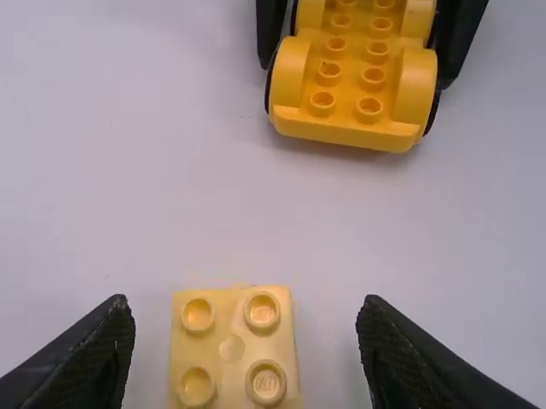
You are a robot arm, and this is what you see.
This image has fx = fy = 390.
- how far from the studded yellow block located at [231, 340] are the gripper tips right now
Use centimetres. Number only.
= 0.6
